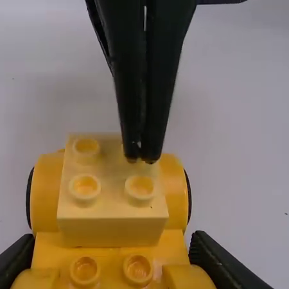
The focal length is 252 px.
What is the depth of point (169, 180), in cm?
8.5
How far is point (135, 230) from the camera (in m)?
0.072
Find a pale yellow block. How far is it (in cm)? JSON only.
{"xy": [111, 221], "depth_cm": 6.9}
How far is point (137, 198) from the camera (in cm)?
6.9
